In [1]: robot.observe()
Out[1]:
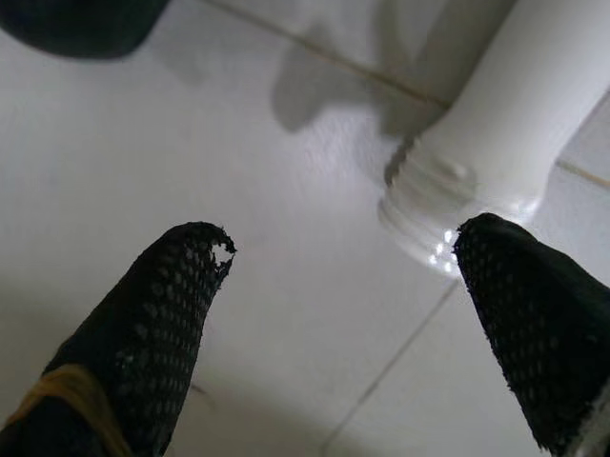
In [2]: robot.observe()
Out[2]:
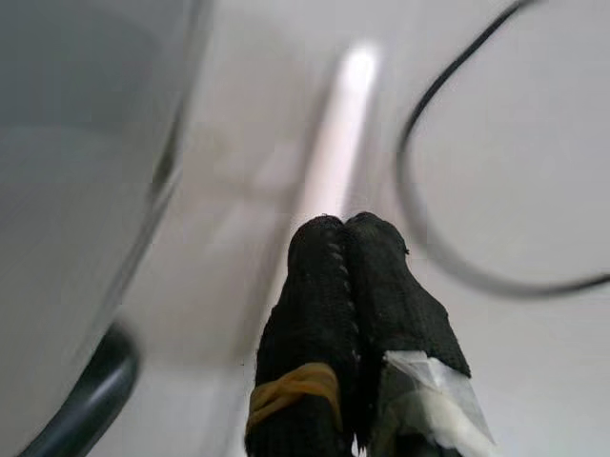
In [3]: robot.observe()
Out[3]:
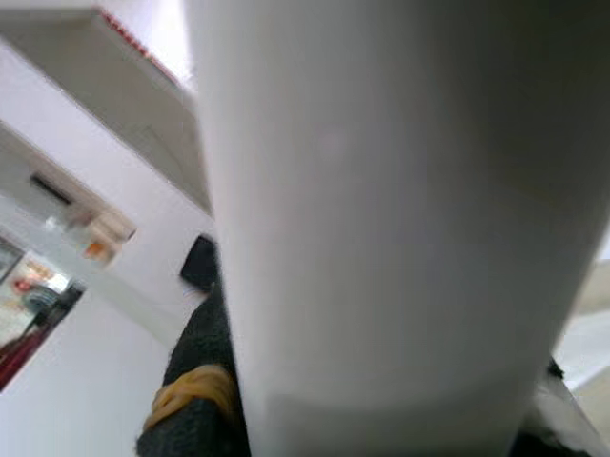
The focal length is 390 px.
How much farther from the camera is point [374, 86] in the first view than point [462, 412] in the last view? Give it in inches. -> 5 inches
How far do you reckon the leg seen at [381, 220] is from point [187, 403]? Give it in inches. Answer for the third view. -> 2 inches
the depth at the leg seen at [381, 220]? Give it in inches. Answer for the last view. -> 2 inches
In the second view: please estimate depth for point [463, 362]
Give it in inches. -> 2 inches
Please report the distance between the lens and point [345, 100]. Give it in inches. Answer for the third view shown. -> 2 inches
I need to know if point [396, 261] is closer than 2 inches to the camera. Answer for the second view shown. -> No
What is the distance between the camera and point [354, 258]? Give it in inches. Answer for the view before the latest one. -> 3 inches
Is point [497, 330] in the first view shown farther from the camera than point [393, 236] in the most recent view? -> Yes
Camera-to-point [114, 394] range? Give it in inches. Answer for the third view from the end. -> 2 inches
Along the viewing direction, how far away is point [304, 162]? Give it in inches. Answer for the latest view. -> 2 inches
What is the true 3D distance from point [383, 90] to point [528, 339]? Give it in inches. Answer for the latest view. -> 2 inches
